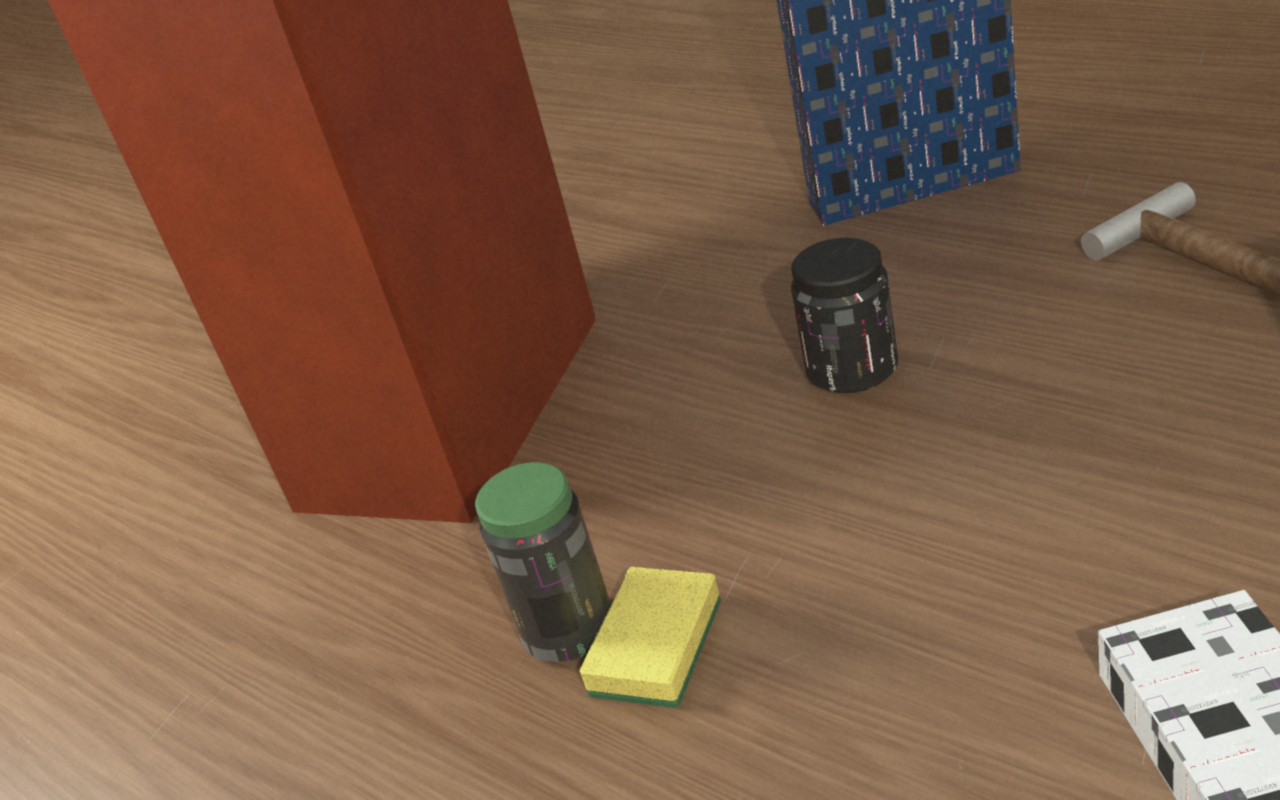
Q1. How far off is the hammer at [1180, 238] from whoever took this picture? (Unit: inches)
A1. Approximately 44.9in

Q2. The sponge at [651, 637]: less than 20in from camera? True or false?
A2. False

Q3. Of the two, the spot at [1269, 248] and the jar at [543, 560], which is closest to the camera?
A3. The jar at [543, 560]

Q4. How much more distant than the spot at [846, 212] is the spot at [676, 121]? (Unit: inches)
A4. Approximately 11.0in

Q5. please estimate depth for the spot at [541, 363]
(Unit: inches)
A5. Approximately 46.1in

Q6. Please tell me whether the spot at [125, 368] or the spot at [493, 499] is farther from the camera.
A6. The spot at [125, 368]

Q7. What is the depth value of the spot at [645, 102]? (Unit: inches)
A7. Approximately 65.7in

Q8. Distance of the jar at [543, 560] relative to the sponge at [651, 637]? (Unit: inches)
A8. Approximately 3.6in

